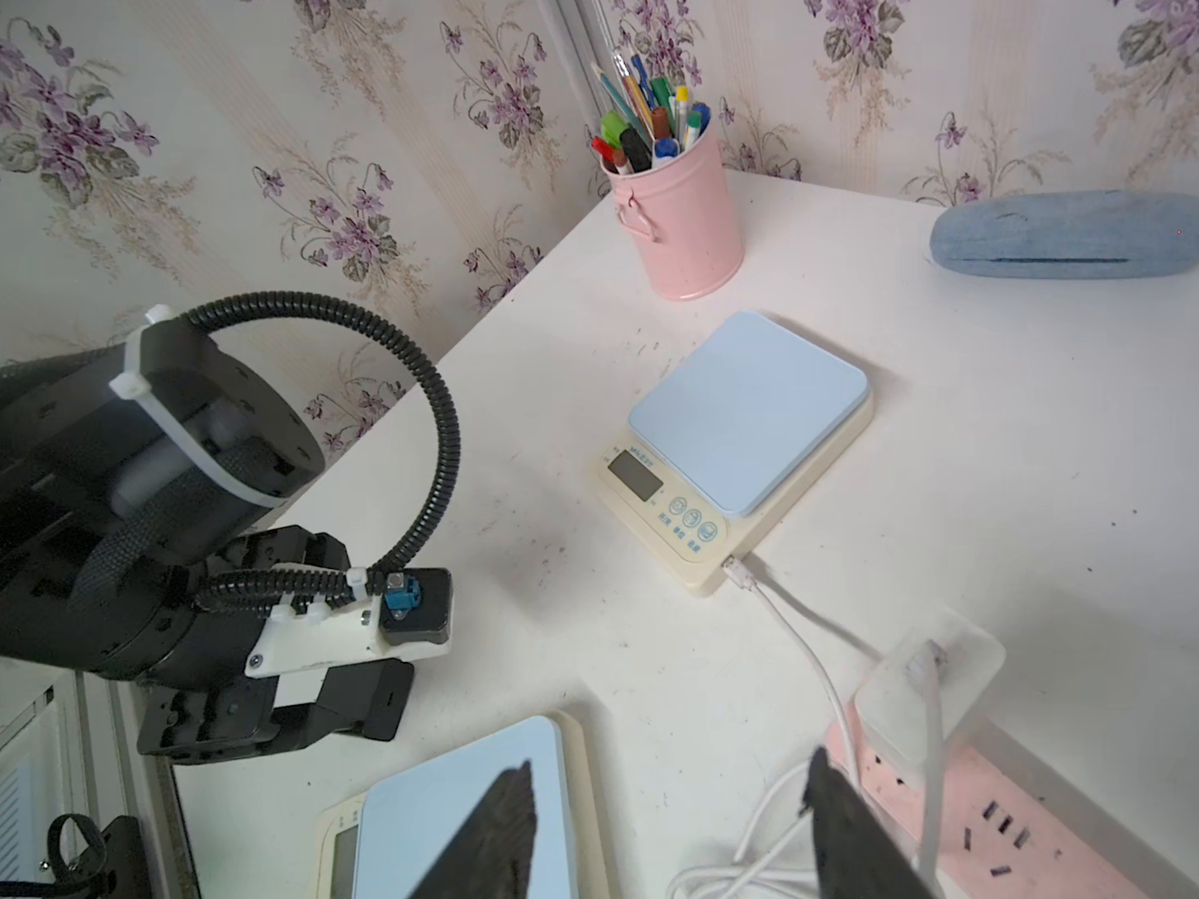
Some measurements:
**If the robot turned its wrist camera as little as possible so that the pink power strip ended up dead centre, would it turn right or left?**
Right.

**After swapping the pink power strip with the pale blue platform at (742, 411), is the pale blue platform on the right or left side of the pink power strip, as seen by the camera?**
Right.

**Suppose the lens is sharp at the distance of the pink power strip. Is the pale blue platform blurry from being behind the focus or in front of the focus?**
Behind the focus.

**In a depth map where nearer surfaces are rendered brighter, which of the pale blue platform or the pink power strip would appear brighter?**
The pink power strip.

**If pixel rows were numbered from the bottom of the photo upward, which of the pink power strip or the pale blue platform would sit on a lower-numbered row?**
The pink power strip.

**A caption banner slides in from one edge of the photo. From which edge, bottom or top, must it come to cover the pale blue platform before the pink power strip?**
Top.

